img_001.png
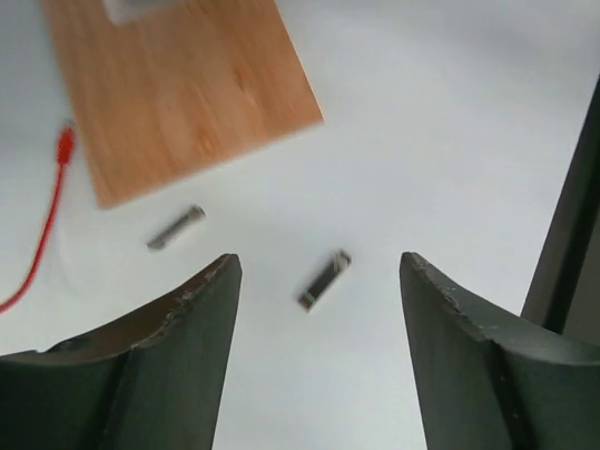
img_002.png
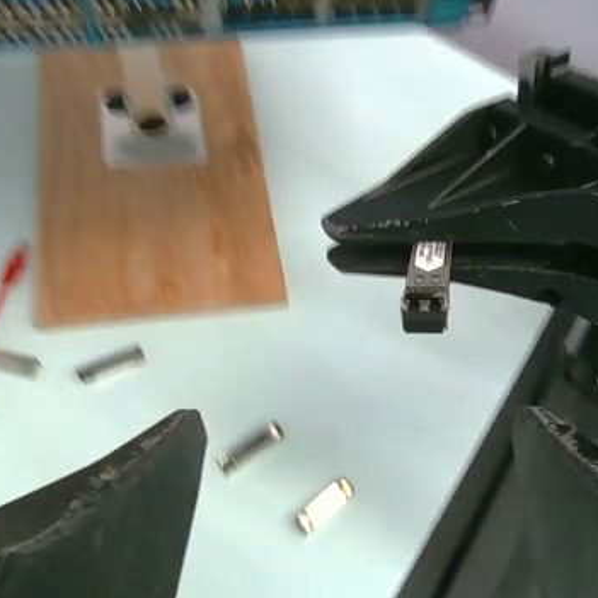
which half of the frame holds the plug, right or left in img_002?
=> Right
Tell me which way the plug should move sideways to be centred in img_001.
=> Right
